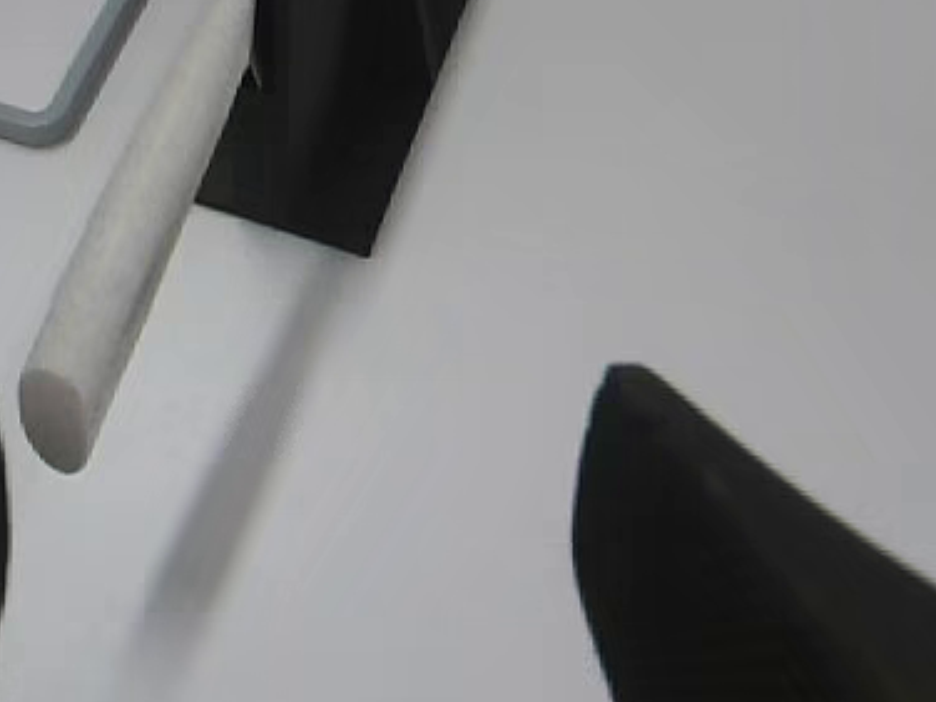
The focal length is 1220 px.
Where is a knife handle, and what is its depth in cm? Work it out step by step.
Pixel: (113, 275)
Edges: (101, 199), (177, 231)
Size in pixels = sqrt((177 - 101)**2 + (231 - 199)**2) = 82 px
Physical size ~ 1.8 cm
Distance from the camera = focal length * physical size / size in pixels = 1220 * 1.8 / 82 = 26.8 cm
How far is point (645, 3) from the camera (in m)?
0.465
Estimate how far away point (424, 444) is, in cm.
37.2
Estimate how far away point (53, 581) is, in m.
0.348
